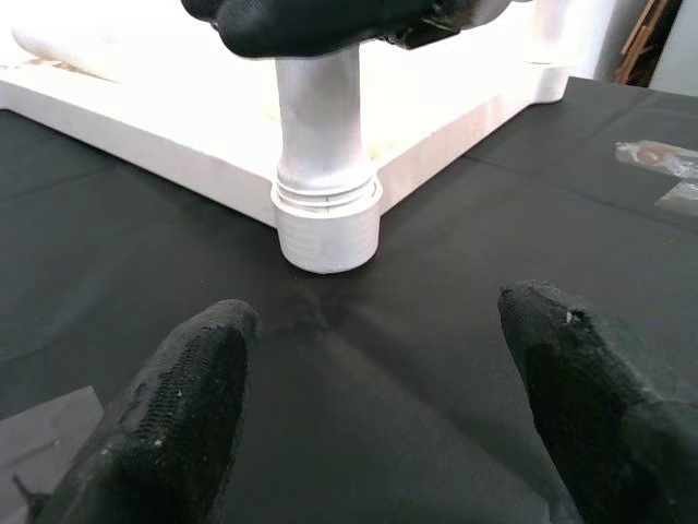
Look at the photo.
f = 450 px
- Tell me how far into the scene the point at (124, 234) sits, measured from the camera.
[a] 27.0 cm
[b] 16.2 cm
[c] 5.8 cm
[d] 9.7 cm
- a
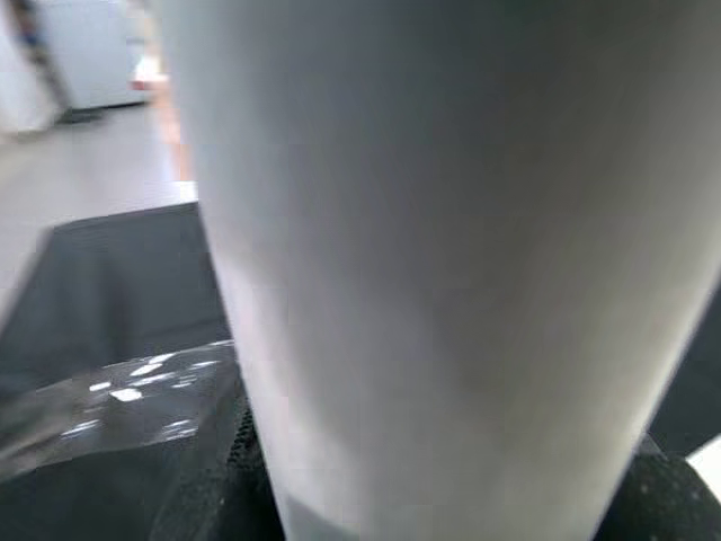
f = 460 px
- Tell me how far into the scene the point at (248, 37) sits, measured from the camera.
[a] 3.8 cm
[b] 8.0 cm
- a
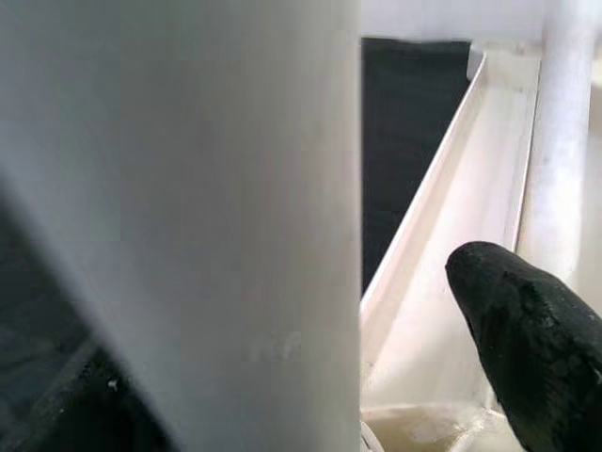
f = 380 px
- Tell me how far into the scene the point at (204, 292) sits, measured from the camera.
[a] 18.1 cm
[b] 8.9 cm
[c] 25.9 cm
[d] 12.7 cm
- b
